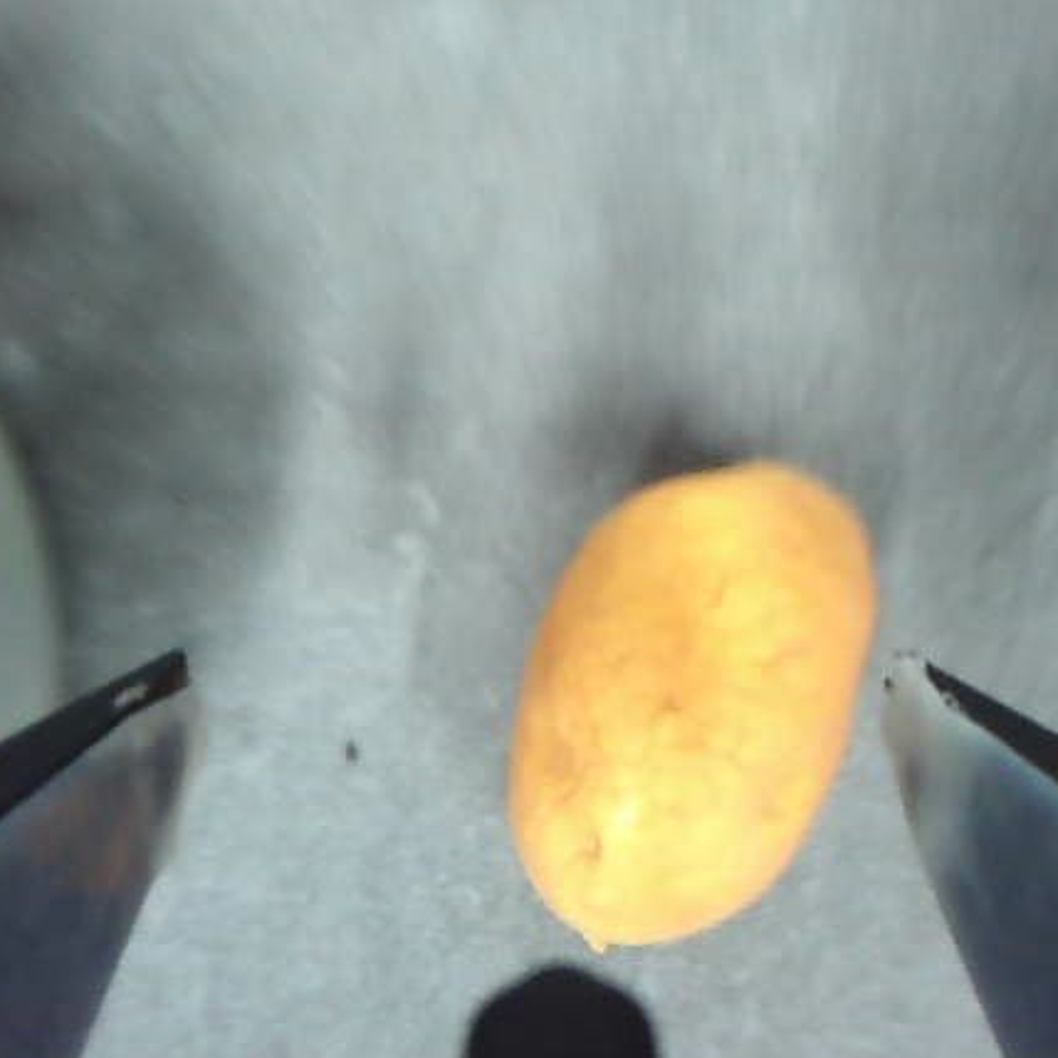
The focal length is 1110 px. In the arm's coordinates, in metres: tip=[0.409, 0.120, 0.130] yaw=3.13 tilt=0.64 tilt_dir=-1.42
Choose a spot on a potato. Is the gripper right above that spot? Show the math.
Potato: pixel (695, 695)
Where the gripper would land: (579, 705)
Gap right in the image ≈ 0.020 m
Gap up in the image ≈ 0.001 m
Image right, in the arm's axes = (cos(yaw), sin(yaw)) = (cos(3.13), sin(3.13)) = (-1.000, 0.012)
Image up, in the arm's axes = (-sin(yaw), cos(yaw)) = (-0.012, -1.000)
Move = gap right * image right + gap up * image up = 0.020 * (-1.000, 0.012) + 0.001 * (-0.012, -1.000) = (-0.020, -0.001) m
New position = tip + move = (0.409, 0.120) + (-0.020, -0.001) = (0.389, 0.119) m
Distance to move = sqrt((-0.020)^2 + (-0.001)^2) = 0.02002 m
Lined up (within 0.02 m)? 0.02002 >= 0.02, so no
